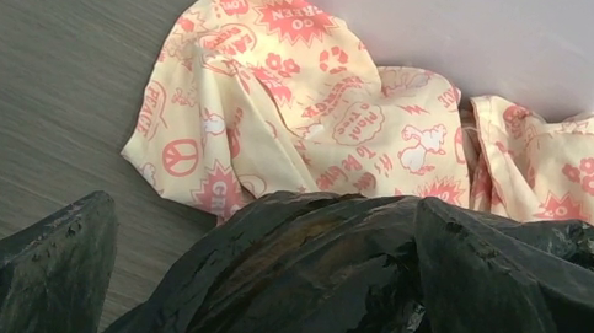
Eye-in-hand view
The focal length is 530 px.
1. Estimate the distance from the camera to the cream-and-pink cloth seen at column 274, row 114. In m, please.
0.404
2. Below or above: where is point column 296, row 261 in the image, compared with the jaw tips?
below
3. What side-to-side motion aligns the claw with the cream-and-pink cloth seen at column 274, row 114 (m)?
0.004 right
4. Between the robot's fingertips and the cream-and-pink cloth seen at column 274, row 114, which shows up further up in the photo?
the cream-and-pink cloth seen at column 274, row 114
